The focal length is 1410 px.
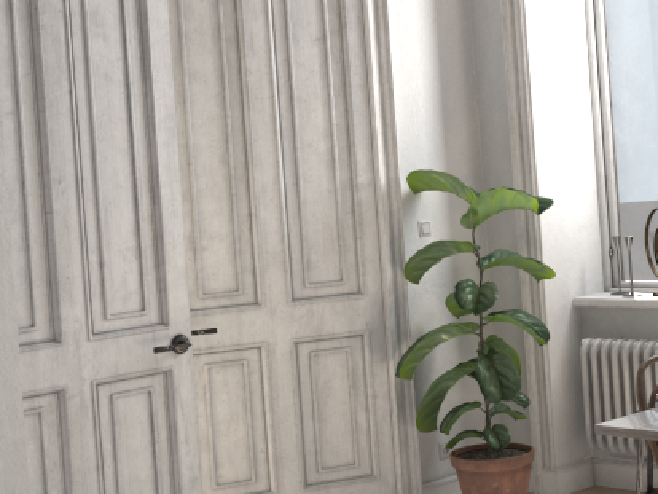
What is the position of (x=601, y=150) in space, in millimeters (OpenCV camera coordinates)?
(1381, -487, 7065)

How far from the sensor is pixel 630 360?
6.63 metres

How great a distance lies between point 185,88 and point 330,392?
5.06 ft

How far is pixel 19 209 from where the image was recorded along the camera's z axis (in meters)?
5.47

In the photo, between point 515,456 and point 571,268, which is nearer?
point 515,456

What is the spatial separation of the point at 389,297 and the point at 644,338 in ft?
4.11

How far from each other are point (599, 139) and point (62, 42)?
2838 millimetres

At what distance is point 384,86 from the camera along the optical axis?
6612 mm

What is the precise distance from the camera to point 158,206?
5.86 m

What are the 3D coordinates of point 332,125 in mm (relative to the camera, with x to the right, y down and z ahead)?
(17, -566, 6554)

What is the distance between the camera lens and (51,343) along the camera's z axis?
218 inches

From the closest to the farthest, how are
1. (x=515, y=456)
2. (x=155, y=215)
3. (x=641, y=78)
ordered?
(x=155, y=215) → (x=515, y=456) → (x=641, y=78)

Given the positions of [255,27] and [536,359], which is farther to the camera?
[536,359]

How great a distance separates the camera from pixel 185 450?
5.93 meters

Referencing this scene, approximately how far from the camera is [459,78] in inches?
274

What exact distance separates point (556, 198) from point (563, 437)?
3.84 feet

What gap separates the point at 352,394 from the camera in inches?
261

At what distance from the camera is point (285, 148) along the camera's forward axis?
6.50 m

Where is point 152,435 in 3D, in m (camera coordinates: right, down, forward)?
(-0.71, 0.76, 5.85)

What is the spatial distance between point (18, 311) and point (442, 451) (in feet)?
7.64

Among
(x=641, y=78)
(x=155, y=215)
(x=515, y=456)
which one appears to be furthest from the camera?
(x=641, y=78)

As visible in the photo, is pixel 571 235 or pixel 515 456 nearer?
pixel 515 456

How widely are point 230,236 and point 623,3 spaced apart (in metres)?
2.29
